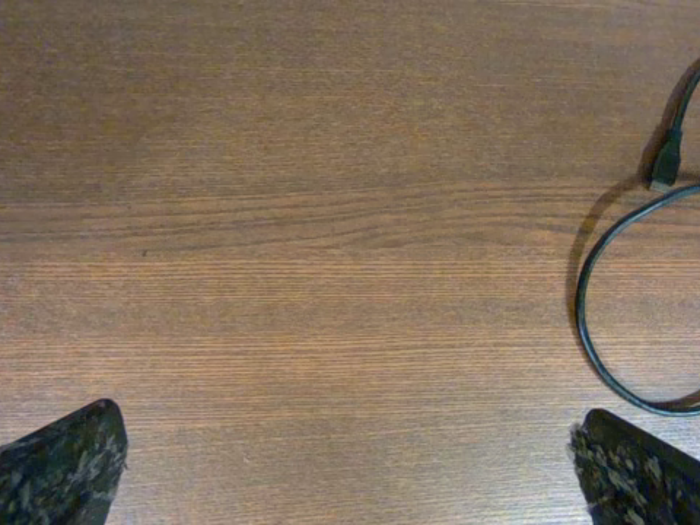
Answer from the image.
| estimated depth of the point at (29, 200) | 286 millimetres. |
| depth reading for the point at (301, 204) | 296 millimetres. |
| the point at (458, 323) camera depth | 291 millimetres. |
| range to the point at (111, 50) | 304 millimetres. |
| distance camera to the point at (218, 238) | 290 millimetres. |
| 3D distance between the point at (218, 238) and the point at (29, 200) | 114 millimetres. |
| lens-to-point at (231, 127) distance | 301 millimetres. |
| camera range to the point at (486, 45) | 322 millimetres. |
